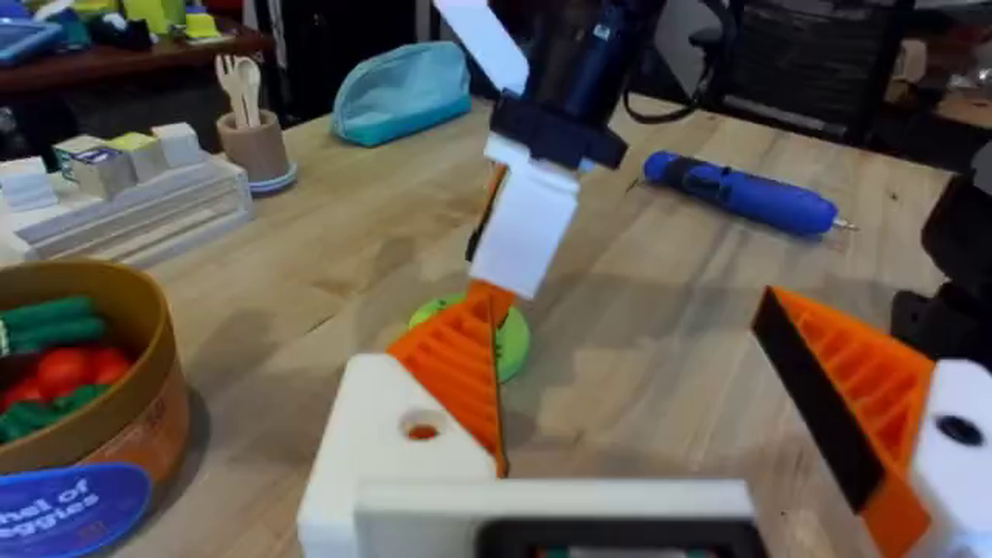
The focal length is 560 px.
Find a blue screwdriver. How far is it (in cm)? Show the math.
Pixel: (766, 200)
Opposite edges: (646, 164), (855, 228)
Size in pixels = √((855 - 646)² + (228 - 164)²) = 219 px
Physical size ≈ 23.3 cm
Distance from the camera = focal length × physical size / size in pixels = 560 × 23.3 / 219 = 59.6 cm
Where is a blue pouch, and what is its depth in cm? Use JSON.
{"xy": [405, 90], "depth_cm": 72.0}
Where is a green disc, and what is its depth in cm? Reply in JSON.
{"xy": [515, 332], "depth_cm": 41.1}
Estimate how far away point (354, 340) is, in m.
0.42
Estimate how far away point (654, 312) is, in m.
0.47
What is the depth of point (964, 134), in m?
1.48
